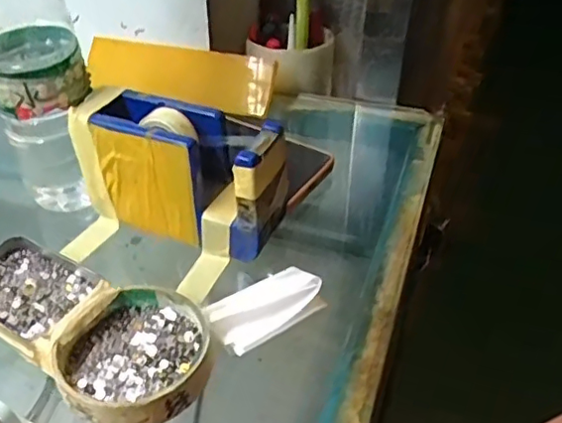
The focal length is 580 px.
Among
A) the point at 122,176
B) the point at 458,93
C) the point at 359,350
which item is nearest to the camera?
the point at 359,350

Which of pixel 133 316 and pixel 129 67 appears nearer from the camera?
pixel 133 316

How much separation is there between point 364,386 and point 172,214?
0.528ft

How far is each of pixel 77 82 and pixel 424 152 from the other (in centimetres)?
27.1

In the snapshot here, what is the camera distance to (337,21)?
1.897 feet

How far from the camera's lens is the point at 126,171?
0.370 m

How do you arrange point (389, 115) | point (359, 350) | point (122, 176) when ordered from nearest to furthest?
point (359, 350)
point (122, 176)
point (389, 115)

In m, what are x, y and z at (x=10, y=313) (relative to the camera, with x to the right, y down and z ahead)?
(-0.162, 0.061, 0.334)

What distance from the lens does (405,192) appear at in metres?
0.441

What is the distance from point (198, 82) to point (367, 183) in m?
0.190

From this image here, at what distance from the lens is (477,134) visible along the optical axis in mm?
1345

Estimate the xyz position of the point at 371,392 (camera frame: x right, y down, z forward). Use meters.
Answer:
(0.047, 0.096, 0.308)

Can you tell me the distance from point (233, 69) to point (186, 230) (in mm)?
195

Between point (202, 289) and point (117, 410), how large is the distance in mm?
126

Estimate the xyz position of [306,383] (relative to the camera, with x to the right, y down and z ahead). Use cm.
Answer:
(2.3, 15.3, 51.4)

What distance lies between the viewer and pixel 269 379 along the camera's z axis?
512 mm

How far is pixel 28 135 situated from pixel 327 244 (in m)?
0.347

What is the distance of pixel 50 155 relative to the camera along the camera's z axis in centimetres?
39.0

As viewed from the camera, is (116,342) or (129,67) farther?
(129,67)

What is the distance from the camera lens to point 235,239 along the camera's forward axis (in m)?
0.366

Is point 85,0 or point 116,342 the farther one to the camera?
point 85,0

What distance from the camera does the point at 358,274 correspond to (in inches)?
23.95

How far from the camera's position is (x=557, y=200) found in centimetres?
163.5
